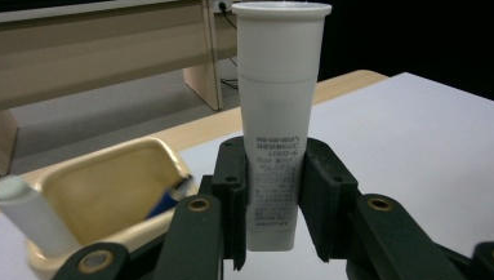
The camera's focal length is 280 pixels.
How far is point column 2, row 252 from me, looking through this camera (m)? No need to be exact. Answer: 0.26
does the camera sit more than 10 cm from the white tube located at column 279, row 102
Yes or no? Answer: No.
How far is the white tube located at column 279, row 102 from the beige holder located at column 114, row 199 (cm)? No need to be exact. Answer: 18
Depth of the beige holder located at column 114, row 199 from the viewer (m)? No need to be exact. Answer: 0.21
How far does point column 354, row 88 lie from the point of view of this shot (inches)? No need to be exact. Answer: 22
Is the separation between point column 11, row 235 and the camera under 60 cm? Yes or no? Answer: Yes.
